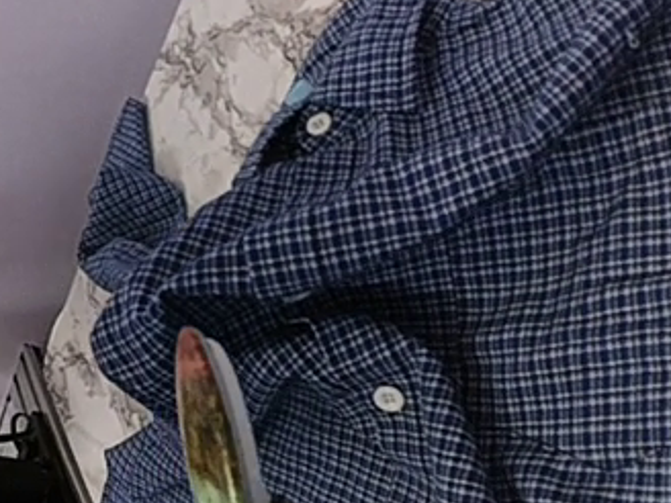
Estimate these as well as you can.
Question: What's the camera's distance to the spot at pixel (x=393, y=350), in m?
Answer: ~0.265m.

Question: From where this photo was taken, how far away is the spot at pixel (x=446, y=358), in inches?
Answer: ~11.3in.

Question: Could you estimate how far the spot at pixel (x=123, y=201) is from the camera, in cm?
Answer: ~52.0cm.

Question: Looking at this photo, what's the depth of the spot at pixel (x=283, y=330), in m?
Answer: ~0.281m.

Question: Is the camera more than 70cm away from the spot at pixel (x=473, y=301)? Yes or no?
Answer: No.

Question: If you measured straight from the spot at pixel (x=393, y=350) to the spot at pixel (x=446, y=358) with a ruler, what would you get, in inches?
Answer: ~1.3in.

